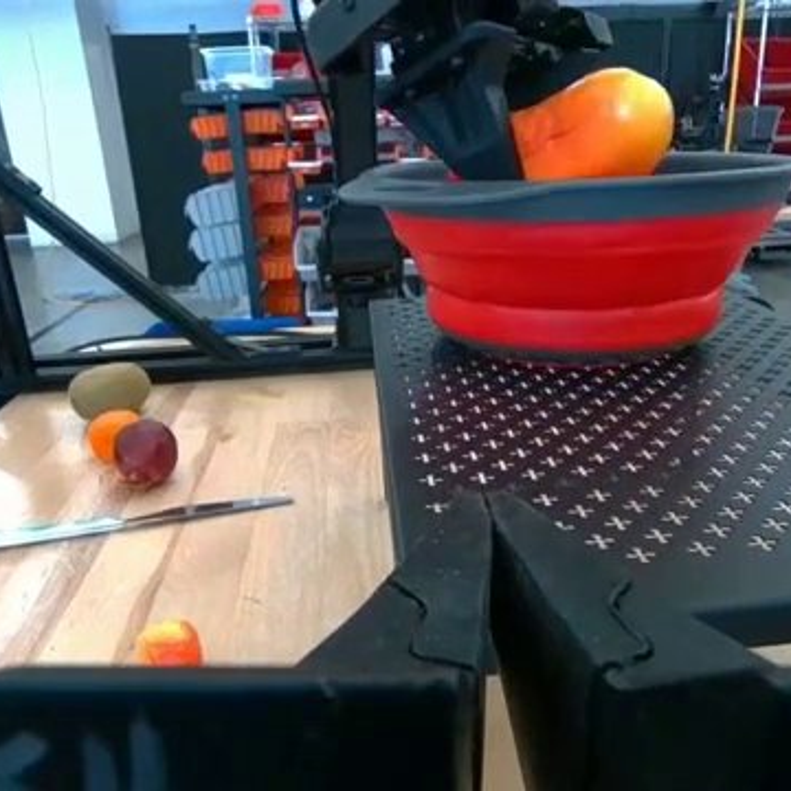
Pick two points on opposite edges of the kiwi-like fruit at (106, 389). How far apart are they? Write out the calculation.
Real size ≈ 6.8 cm
Endpoints: (69, 395), (149, 383)
Size in pixels = √((149 − 69)² + (395 − 383)²) = 81 px
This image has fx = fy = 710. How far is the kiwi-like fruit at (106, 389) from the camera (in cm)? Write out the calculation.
Distance from the camera = focal length × real size / size in pixels = 710 × 6.8 / 81 = 59.6 cm
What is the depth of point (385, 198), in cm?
27.9
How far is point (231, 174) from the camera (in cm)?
279.3
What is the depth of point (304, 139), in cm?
260.6
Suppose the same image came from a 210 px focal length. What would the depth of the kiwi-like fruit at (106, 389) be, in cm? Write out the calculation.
Distance from the camera = focal length × real size / size in pixels = 210 × 6.8 / 81 = 17.6 cm
